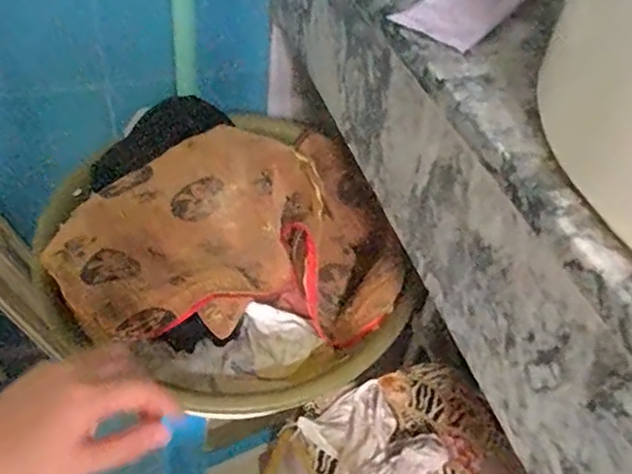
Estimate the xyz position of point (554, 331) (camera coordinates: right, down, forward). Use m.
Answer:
(0.111, 0.045, 0.292)

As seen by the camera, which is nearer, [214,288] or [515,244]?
[515,244]

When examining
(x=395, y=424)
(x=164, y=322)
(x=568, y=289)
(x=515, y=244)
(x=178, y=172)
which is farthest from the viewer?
(x=395, y=424)

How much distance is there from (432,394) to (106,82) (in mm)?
551

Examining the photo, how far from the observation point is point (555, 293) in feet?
0.95

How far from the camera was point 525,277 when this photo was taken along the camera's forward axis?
1.005 ft

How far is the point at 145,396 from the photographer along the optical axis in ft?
1.12

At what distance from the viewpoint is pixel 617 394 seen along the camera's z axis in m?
0.26

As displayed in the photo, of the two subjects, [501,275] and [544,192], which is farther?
[501,275]

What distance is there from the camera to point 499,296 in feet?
1.08

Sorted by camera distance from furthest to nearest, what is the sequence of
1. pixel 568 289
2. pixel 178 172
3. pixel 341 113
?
pixel 178 172, pixel 341 113, pixel 568 289

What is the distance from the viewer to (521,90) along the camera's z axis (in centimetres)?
35.2

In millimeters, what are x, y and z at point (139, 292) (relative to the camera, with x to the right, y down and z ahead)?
(-148, 47, 466)

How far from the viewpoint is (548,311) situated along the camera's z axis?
29.5 centimetres

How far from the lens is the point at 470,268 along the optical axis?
354 millimetres

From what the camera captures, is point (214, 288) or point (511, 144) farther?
point (214, 288)

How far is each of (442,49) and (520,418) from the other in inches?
8.77

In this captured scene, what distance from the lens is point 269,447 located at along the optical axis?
812 mm

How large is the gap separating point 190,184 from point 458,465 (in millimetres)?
415

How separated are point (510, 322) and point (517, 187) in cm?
7.2

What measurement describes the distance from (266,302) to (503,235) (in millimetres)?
337

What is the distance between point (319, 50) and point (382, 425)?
40.1 centimetres

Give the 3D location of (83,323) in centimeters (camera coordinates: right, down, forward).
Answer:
(-19.0, 7.1, 45.1)
